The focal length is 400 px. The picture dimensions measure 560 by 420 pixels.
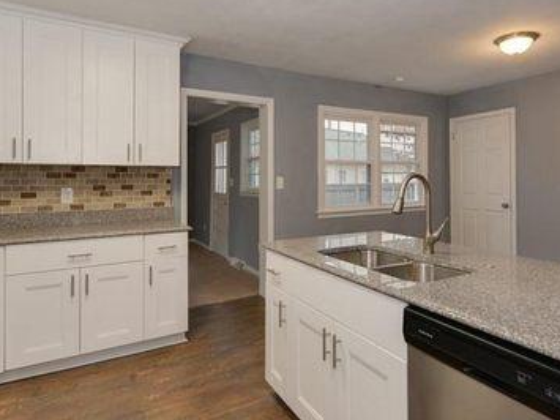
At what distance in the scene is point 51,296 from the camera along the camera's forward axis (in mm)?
2637

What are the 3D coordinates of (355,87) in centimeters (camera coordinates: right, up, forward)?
(89, 143, 443)

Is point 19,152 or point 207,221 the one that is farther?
point 207,221

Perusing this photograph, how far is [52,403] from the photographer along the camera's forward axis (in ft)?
7.81

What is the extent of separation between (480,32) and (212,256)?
15.5 ft

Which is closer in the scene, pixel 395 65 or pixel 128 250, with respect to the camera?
pixel 128 250

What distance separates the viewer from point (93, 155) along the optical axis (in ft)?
9.55

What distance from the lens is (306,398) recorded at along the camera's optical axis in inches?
73.5

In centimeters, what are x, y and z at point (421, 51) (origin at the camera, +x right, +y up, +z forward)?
(125, 139, 326)

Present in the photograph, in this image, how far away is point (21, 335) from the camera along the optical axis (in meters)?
2.59

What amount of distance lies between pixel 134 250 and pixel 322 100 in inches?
97.6

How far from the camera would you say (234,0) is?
2409 millimetres

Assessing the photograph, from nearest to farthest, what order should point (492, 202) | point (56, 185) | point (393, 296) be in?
point (393, 296) → point (56, 185) → point (492, 202)

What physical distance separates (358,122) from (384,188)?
2.90ft

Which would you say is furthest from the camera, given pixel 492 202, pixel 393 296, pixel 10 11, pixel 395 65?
pixel 492 202

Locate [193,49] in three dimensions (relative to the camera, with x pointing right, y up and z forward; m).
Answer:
(-0.72, 1.38, 3.39)

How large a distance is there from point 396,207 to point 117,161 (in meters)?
2.08

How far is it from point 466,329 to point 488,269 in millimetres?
572

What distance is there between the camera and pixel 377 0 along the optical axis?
7.63 ft

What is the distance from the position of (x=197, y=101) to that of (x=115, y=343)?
11.5 feet

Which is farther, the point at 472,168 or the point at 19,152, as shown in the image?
the point at 472,168

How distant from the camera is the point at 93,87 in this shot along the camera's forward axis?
2.87m

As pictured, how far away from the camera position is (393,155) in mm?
4831
